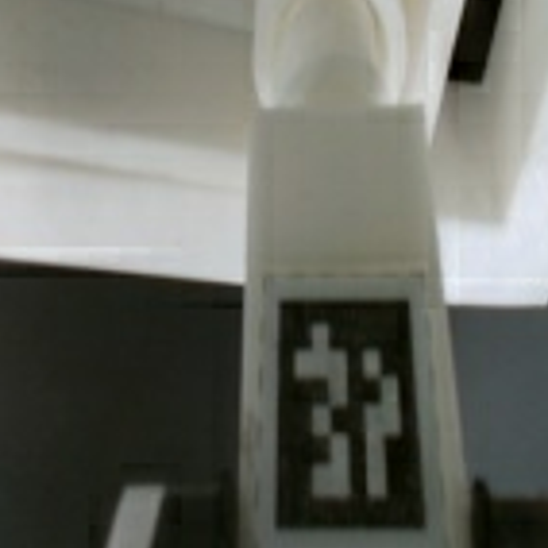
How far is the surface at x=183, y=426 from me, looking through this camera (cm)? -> 25.9 centimetres
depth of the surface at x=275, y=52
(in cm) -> 10.0 centimetres
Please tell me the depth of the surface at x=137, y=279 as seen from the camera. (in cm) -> 21.5 centimetres
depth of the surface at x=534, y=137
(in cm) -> 13.7 centimetres
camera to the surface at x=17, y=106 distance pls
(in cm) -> 14.3 centimetres
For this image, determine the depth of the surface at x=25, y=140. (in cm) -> 14.5 centimetres
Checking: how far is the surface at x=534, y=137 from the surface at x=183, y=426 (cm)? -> 16.5 centimetres
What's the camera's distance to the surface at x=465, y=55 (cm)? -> 16.5 centimetres
